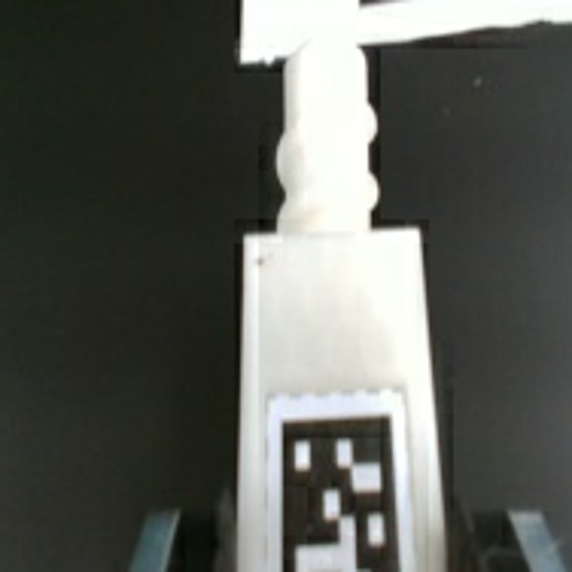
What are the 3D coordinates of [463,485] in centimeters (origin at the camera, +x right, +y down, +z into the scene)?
(5.7, 3.6, 15.1)

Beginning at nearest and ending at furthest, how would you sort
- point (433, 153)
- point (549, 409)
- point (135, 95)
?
point (549, 409), point (433, 153), point (135, 95)

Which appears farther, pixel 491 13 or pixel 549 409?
pixel 491 13

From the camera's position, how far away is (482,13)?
0.653ft

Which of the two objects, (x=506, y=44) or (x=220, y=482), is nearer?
(x=220, y=482)

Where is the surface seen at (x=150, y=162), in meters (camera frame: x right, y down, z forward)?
(-0.055, -0.028, 0.199)

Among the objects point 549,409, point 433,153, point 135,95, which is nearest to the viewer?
point 549,409

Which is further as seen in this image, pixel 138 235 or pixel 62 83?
pixel 62 83

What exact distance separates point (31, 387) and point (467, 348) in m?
0.154

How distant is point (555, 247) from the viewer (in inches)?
6.62

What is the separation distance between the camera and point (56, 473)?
0.169m

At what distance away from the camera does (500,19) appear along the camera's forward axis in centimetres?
19.7

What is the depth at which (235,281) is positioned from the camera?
0.591ft

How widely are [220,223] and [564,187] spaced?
130 millimetres

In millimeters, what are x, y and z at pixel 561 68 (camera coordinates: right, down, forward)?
(110, -49, 188)

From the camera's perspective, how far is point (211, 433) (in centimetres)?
16.6

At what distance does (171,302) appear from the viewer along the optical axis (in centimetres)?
18.1

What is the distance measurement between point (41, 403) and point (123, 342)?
0.030m

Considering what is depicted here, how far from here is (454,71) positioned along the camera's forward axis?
193 mm

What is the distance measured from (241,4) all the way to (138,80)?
49mm

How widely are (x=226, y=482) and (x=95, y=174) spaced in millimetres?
94

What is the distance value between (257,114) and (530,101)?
0.109 m

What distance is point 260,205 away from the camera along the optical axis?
18.8 cm
